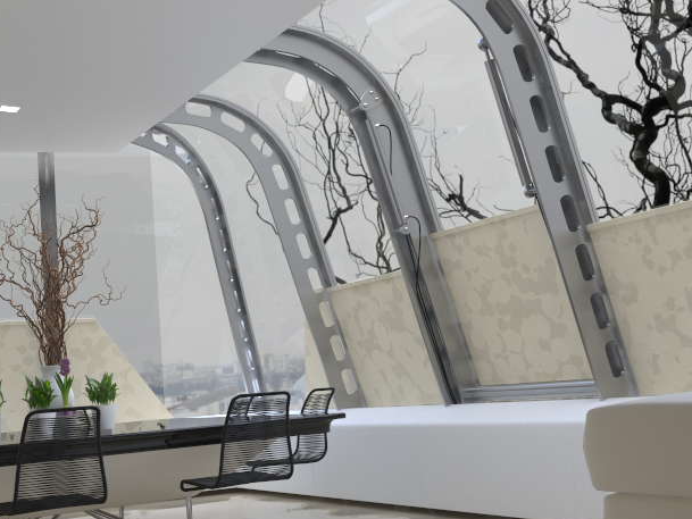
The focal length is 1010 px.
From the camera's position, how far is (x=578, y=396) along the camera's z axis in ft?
19.9

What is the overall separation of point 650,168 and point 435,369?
2.31m

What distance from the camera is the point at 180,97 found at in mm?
6836

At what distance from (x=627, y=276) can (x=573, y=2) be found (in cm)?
152

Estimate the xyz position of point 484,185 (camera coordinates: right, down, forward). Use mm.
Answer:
(894, -476, 6468)

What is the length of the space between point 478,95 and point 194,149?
3673 mm

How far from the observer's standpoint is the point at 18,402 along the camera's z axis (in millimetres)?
9416

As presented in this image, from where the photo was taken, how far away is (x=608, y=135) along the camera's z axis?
549 cm

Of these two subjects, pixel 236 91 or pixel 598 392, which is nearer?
pixel 598 392

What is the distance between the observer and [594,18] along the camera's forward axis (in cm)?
534

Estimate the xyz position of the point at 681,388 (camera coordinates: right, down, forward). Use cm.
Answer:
(187, 72, 547)

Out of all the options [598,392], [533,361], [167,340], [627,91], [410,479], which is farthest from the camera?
[167,340]

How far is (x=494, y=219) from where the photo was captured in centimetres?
635

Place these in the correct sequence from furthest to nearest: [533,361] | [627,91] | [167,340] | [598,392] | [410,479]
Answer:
[167,340], [410,479], [533,361], [598,392], [627,91]

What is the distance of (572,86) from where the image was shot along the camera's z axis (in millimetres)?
5622

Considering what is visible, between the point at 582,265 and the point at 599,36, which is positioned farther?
the point at 582,265

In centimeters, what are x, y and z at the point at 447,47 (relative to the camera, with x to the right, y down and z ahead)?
(63, -131, 628)

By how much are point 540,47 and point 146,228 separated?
4.95m

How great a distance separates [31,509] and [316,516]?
285 centimetres

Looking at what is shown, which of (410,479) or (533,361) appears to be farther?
(410,479)

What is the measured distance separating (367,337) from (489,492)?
2.21m

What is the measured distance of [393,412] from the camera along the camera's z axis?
7421 millimetres

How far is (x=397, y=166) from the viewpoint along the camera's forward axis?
22.8ft
